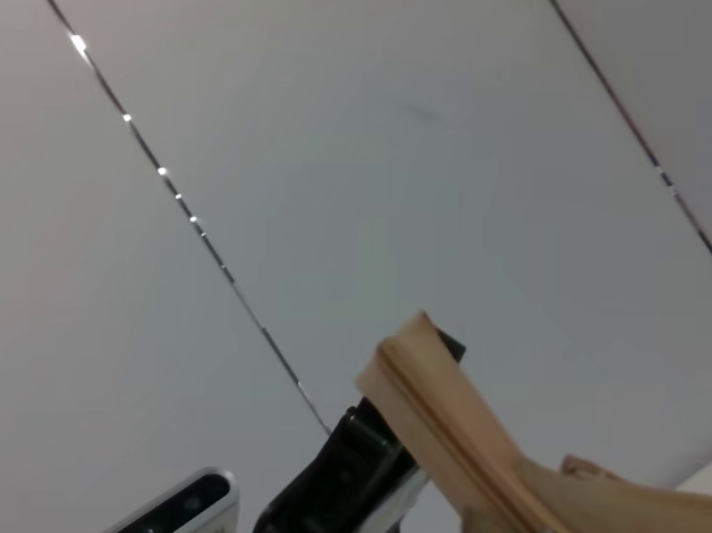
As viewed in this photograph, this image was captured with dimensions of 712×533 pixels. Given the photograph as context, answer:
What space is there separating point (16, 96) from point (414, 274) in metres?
0.380

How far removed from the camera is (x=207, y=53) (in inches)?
28.14

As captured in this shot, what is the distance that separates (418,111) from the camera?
72.8cm

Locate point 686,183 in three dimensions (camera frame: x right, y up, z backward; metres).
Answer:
(0.310, 0.077, -0.741)

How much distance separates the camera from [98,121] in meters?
0.702

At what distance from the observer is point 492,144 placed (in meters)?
0.732

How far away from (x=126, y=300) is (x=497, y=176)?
1.155 feet

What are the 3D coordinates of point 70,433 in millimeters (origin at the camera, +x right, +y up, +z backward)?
(-244, -144, -683)

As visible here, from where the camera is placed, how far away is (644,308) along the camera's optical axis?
0.736 m

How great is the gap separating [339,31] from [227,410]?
35.7 centimetres

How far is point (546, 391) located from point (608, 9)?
35.6 centimetres

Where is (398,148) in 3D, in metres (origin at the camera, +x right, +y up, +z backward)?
(0.039, 0.108, -0.724)

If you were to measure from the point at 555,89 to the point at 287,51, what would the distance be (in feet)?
0.823

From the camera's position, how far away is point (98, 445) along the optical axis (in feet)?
2.246

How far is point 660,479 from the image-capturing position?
0.730 metres

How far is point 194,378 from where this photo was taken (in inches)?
27.33

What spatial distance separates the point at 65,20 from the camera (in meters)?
0.706

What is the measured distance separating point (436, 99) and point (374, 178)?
95mm
